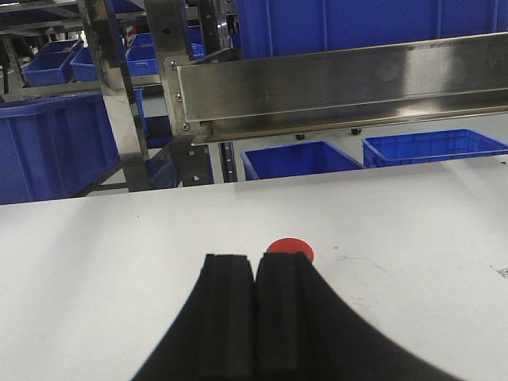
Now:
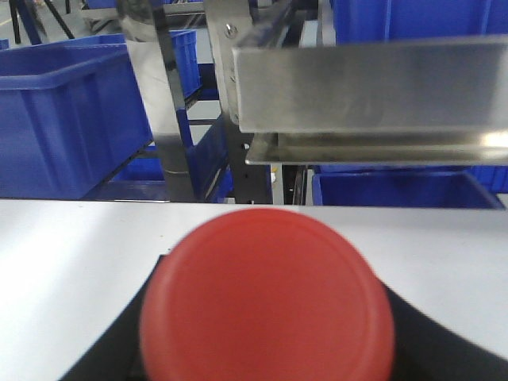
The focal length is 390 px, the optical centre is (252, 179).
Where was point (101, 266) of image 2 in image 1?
[85, 231]
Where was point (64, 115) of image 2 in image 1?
[43, 137]
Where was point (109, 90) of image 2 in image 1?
[75, 124]
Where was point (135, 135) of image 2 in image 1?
[95, 164]
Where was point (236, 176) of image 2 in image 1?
[185, 181]
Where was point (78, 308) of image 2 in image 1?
[71, 254]
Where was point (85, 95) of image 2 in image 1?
[58, 124]
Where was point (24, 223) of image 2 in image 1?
[14, 216]
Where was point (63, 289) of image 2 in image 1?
[56, 247]
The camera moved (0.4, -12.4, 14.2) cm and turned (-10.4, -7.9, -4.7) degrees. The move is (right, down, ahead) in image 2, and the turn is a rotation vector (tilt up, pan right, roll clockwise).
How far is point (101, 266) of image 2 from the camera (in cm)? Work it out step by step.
Same point in image 1: (85, 231)
Lens distortion: small
Corrected for the turn = (85, 231) rotated by (10.4, 7.9, 4.7) degrees = (145, 148)
Parallax in y = 148 - 266 = -118 px
Pixels from centre = 148 - 179 = -31 px
Depth = (focal length * move down - pixels from centre * move ahead) / parallax = (390 * (-12.4) - (-31) * 14.2) / (-118) = (-4836 - (-440.2)) / (-118) = -4395.8 / (-118) = 37.3 cm
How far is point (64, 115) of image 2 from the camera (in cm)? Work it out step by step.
Same point in image 1: (43, 137)
Lens distortion: small
Corrected for the turn = (43, 137) rotated by (10.4, 7.9, 4.7) degrees = (108, 53)
Parallax in y = 53 - 115 = -62 px
Pixels from centre = 53 - 179 = -126 px
Depth = (focal length * move down - pixels from centre * move ahead) / parallax = (390 * (-12.4) - (-126) * 14.2) / (-62) = (-4836 - (-1789.2)) / (-62) = -3046.8 / (-62) = 49.1 cm
